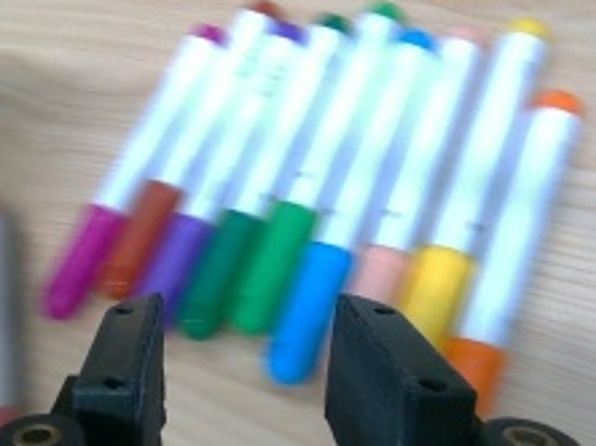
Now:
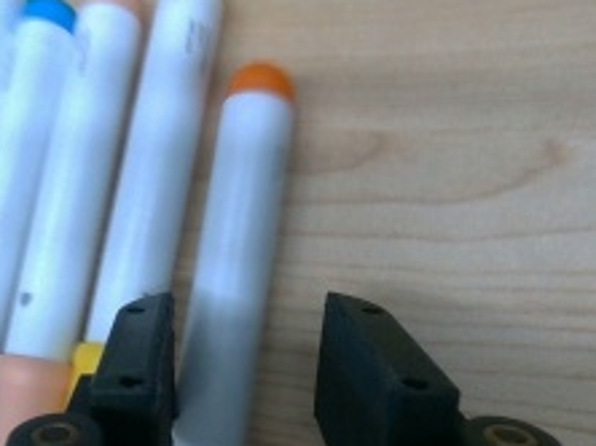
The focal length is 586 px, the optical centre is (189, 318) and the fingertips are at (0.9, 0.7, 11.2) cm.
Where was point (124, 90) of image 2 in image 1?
[466, 96]
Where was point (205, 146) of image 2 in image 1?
[518, 138]
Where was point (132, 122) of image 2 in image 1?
[470, 116]
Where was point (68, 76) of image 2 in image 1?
[428, 82]
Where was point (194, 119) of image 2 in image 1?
[513, 120]
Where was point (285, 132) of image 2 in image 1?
[576, 139]
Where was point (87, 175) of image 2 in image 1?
[438, 144]
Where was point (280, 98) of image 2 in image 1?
[575, 116]
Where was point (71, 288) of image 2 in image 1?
[419, 210]
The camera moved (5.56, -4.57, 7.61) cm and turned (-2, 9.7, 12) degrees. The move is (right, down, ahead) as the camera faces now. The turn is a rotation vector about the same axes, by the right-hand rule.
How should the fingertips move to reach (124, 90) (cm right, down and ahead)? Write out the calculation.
Match in image 1: (466, 96)
Lens distortion: small
With the camera's turn undone = (466, 96) rotated by (2, -9.7, -12) degrees = (306, 45)
Disparity in x = 306 - 124 = 182 px
Pixels from centre = 306 - 189 = 117 px
Depth = (focal length * move right - pixels from centre * move ahead) / disparity = (586 * 5.56 - 117 * 7.61) / 182 = (3258.16 - 890.37) / 182 = 2367.79 / 182 = 13.0 cm
Right of the camera = (x - centre x) * depth / focal length = (124 - 189) * 13.0 / 586 = -1.4 cm
Down from the camera = (y - centre y) * depth / focal length = (90 - 318) * 13.0 / 586 = -5.1 cm
Offset = (right, down, depth) - fingertips = (-1.4, -5.1, 13.0) - (0.9, 0.7, 11.2) = (-2.3, -5.8, 1.8) cm
Would closing now pinch that exact spot? no
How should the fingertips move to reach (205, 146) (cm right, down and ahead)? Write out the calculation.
Match in image 1: (518, 138)
Lens distortion: small
With the camera's turn undone = (518, 138) rotated by (2, -9.7, -12) degrees = (359, 78)
Disparity in x = 359 - 205 = 154 px
Pixels from centre = 359 - 189 = 170 px
Depth = (focal length * move right - pixels from centre * move ahead) / disparity = (586 * 5.56 - 170 * 7.61) / 154 = (3258.16 - 1293.7) / 154 = 1964.46 / 154 = 12.8 cm
Right of the camera = (x - centre x) * depth / focal length = (205 - 189) * 12.8 / 586 = 0.3 cm
Down from the camera = (y - centre y) * depth / focal length = (146 - 318) * 12.8 / 586 = -3.8 cm
Offset = (right, down, depth) - fingertips = (0.3, -3.8, 12.8) - (0.9, 0.7, 11.2) = (-0.6, -4.5, 1.6) cm
Would closing now pinch that exact spot? no
